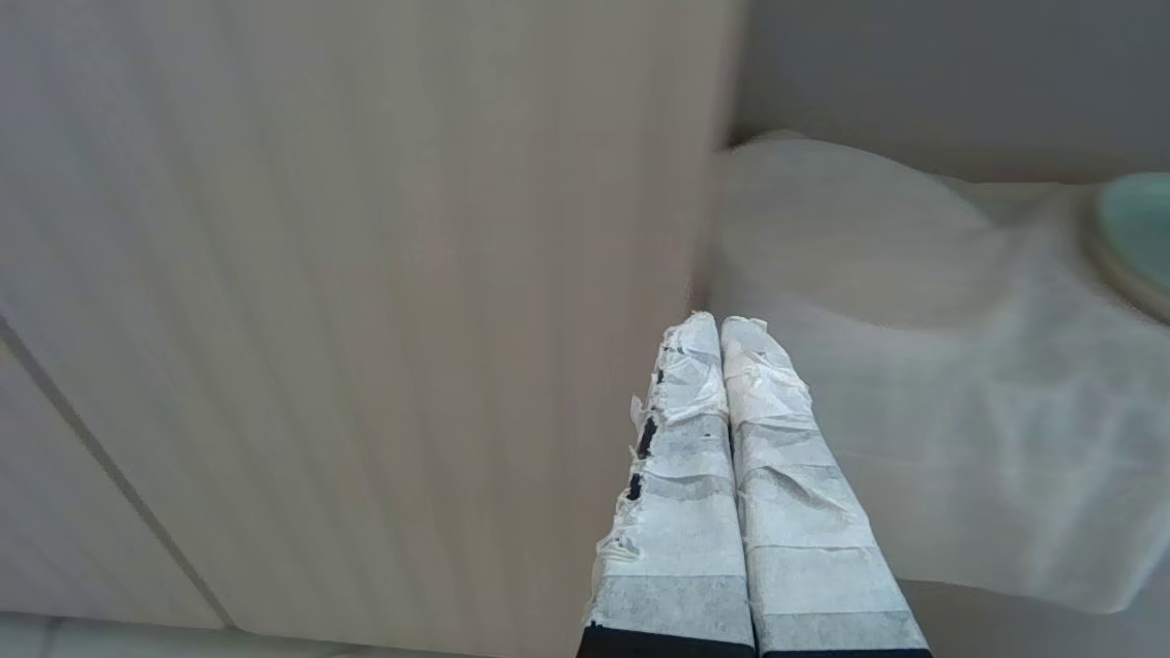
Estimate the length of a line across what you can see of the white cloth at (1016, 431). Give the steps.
Real size: about 35.9 cm
Edges: (990, 589), (1058, 185)
Size in the image = sqrt((1058 - 990)^2 + (589 - 185)^2) = 410 px
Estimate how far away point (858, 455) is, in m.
0.46
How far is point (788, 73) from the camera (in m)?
0.64
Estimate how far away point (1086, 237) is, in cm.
53.5
